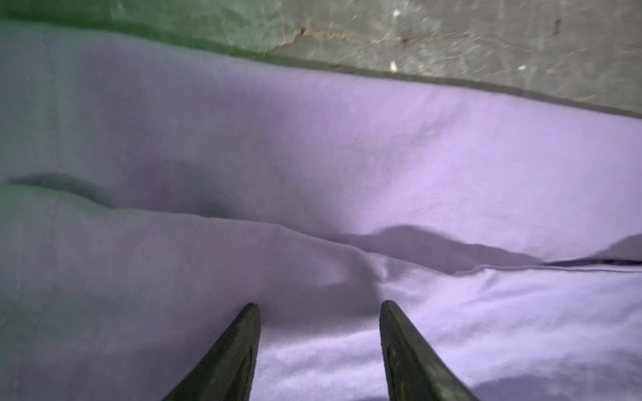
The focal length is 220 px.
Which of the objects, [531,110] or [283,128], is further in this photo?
[531,110]

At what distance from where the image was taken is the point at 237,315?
8.6cm

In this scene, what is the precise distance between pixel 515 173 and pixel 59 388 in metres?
0.222

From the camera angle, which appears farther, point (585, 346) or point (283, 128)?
point (585, 346)

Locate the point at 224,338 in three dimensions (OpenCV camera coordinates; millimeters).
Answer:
(-32, 46, 75)

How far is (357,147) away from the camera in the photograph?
10.7 centimetres

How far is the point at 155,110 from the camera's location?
0.287ft

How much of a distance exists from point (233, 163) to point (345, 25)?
0.079 m

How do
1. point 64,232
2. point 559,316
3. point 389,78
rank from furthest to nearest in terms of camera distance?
point 559,316, point 389,78, point 64,232

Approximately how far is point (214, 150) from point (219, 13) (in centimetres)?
5.2

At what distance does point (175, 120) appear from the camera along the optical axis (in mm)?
89

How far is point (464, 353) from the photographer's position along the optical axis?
0.393 feet

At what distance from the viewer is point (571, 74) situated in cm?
14.4

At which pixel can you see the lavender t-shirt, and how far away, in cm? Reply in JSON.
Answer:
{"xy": [417, 156], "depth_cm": 11.0}

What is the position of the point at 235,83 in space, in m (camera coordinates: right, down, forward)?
(-0.036, -0.043, 0.094)

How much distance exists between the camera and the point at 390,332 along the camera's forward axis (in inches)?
3.08

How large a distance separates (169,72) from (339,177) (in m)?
0.080

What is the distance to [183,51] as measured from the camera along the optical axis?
89mm
